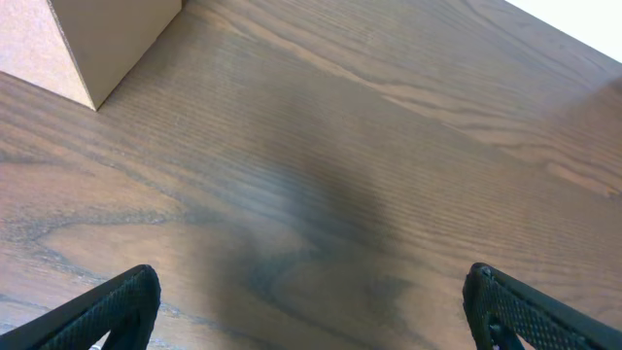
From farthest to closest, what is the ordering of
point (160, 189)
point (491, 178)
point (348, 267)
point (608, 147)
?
point (608, 147), point (491, 178), point (348, 267), point (160, 189)

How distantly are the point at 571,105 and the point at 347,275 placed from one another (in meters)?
0.459

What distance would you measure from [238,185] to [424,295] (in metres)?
0.172

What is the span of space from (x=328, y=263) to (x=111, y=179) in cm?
16.4

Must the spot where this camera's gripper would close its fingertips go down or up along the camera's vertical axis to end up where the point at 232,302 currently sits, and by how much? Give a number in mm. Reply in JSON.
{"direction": "down", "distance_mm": 50}

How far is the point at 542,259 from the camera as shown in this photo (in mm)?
312

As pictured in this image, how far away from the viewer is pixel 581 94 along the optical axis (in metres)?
0.483

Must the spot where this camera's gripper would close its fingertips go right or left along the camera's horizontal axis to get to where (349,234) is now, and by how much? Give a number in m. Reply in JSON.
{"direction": "right", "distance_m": 0.033}

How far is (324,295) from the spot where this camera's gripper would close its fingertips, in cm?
14.3

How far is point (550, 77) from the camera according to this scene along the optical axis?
0.476m

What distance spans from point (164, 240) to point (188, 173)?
0.167 feet

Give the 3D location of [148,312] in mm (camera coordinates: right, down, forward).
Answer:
(-48, 42, 93)

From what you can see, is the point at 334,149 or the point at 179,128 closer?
the point at 179,128

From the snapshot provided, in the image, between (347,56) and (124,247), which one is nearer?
(124,247)

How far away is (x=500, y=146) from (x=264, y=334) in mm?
328

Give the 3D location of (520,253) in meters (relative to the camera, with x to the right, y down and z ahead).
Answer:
(0.207, 0.078, 0.305)

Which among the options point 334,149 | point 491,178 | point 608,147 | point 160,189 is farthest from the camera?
point 608,147

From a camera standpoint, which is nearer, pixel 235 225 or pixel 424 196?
pixel 235 225

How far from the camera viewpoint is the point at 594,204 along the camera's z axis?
37.7 cm

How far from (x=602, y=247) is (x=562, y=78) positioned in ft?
0.914

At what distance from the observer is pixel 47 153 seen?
20.7 centimetres

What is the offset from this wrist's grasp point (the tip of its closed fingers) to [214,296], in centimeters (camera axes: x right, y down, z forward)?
(-6.1, 4.5, 10.9)

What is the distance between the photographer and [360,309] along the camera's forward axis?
9.10 inches

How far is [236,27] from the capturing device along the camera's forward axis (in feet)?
1.012

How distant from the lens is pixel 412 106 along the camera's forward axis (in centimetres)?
34.3

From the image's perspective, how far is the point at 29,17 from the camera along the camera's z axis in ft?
0.530

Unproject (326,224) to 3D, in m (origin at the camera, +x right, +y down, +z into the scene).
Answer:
(0.014, 0.040, 0.251)
